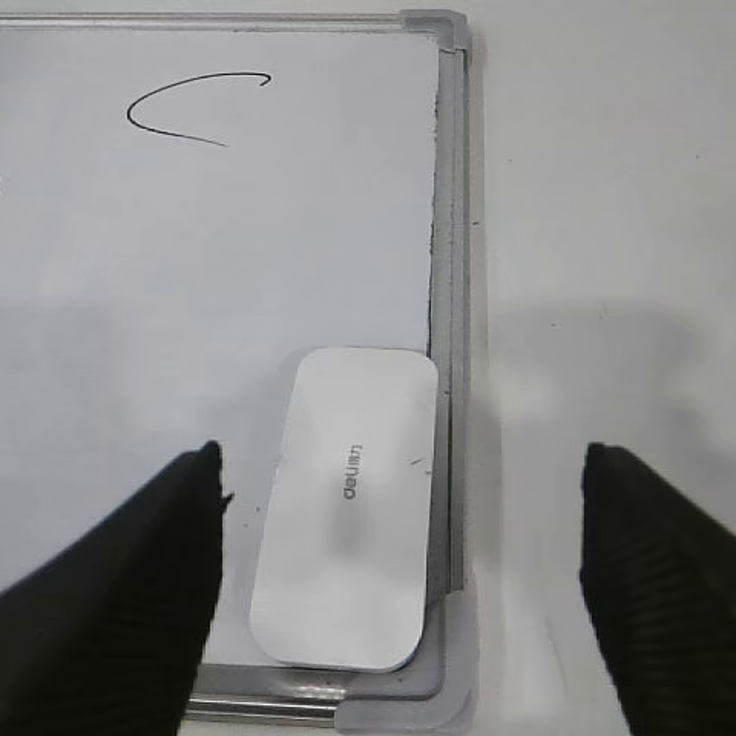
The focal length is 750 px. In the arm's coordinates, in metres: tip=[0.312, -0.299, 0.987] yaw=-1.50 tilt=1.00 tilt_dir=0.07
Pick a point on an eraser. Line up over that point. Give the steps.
Eraser: pixel (348, 508)
Spot straight below the gripper: (395, 687)
Offset right in the picture ≈ -0.017 m
Offset up in the picture ≈ 0.058 m
Picture right, in the arm's axes = (cos(yaw), sin(yaw)) = (cos(-1.50), sin(-1.50)) = (0.071, -0.997)
Picture up, in the arm's axes = (-sin(yaw), cos(yaw)) = (0.997, 0.071)
Move = offset right × picture right + offset up × picture up = -0.017 × (0.071, -0.997) + 0.058 × (0.997, 0.071) = (0.057, 0.021) m
New position = tip + move = (0.312, -0.299) + (0.057, 0.021) = (0.369, -0.278) m
Distance to move = √(0.057² + 0.021²) = 0.061 m
Lined up before the move (within 0.02 m)? 0.061 ≥ 0.02, so no
